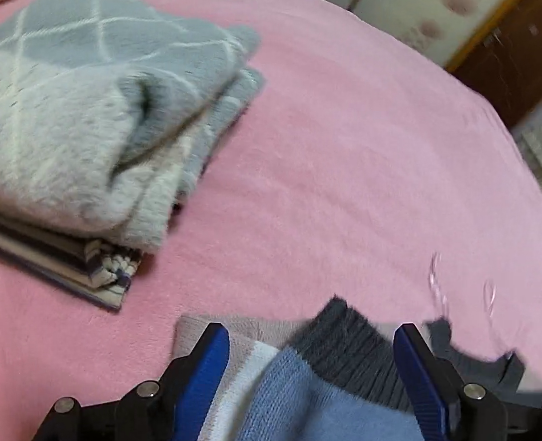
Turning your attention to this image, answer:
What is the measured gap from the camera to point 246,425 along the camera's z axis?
4.55 inches

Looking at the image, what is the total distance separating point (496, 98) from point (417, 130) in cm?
251.4

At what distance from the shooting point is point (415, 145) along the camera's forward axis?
16.29 inches

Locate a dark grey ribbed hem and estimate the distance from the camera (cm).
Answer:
[349, 354], 15.6 cm

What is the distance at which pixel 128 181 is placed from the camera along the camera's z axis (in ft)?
0.449

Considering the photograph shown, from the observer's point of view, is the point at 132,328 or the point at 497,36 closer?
the point at 132,328

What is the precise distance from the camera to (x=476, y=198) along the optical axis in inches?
15.94

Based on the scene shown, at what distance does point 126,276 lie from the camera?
15.8cm

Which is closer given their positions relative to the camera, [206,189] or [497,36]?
[206,189]

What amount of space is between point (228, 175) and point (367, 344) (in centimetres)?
16.4

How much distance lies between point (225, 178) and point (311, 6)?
863 mm

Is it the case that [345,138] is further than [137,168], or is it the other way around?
[345,138]

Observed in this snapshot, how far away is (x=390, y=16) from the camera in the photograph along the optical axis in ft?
4.780

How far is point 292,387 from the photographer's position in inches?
5.35

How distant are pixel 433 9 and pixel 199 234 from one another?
6.426 feet

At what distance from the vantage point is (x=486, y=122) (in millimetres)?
810

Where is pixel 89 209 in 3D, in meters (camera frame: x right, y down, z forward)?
(-0.080, -0.007, 0.119)

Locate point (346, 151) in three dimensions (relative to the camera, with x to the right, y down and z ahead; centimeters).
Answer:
(8.1, -7.7, 32.6)
